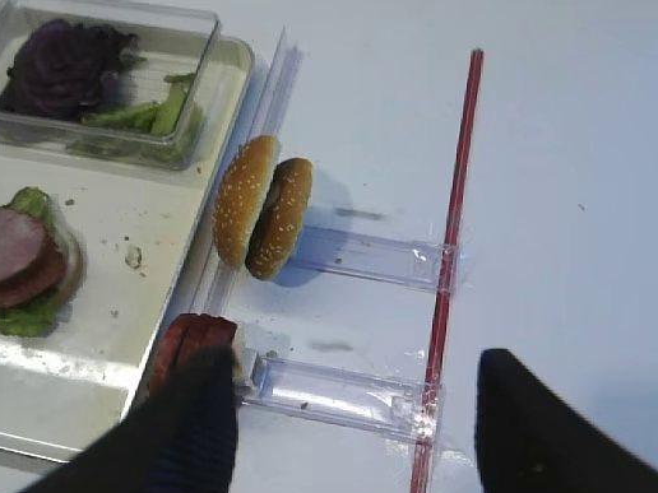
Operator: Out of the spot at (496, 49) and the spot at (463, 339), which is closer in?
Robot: the spot at (463, 339)
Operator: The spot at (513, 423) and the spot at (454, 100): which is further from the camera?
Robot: the spot at (454, 100)
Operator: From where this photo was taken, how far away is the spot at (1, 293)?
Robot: 0.44 metres
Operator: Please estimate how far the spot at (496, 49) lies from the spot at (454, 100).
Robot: 0.07 metres
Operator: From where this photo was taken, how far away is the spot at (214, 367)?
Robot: 0.11 metres
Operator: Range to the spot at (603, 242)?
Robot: 0.48 metres
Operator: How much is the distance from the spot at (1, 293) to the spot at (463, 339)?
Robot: 0.32 metres
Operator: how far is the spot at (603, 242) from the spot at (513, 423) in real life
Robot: 0.42 metres
